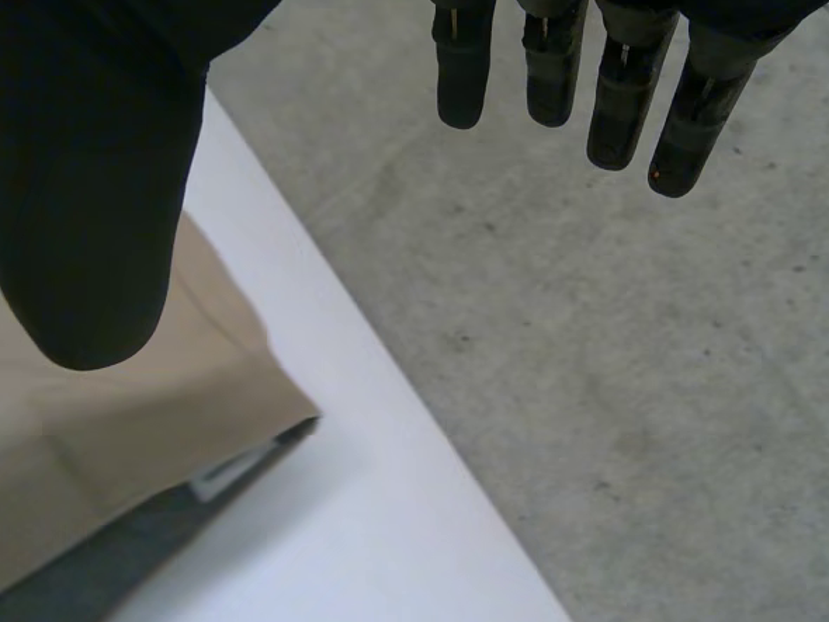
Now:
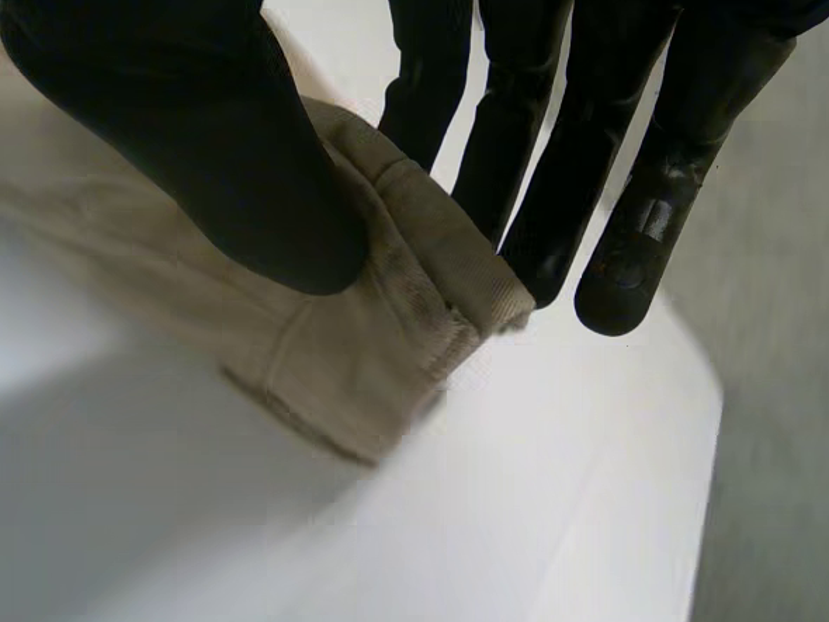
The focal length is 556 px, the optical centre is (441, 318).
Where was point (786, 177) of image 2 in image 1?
[694, 492]
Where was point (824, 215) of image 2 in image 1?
[738, 536]
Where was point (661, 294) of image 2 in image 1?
[570, 620]
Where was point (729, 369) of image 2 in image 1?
out of view
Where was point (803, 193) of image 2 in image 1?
[713, 510]
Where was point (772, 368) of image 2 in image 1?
out of view
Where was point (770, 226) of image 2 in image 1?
[684, 545]
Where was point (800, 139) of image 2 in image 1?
[703, 453]
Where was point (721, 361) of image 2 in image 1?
out of view
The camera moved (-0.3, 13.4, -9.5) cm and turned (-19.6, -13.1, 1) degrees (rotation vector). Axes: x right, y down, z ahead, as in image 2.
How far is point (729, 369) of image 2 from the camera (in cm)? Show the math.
Match in image 1: out of view, so can't triangulate
Estimated depth ≈ 67.3 cm
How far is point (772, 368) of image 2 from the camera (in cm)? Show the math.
Match in image 1: out of view, so can't triangulate
Estimated depth ≈ 64.9 cm
